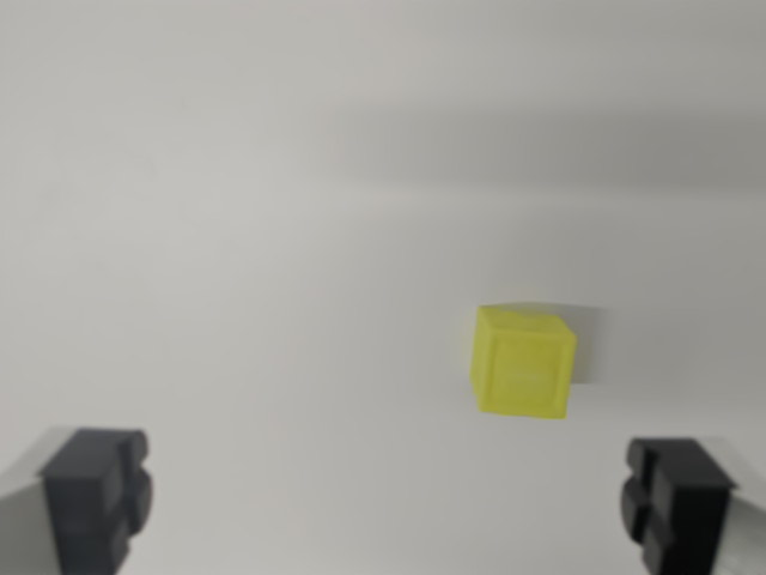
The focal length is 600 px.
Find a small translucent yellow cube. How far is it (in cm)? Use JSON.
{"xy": [522, 364], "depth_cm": 37.3}
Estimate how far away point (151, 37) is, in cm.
38.0
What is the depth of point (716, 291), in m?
0.409
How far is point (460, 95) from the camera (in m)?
0.384
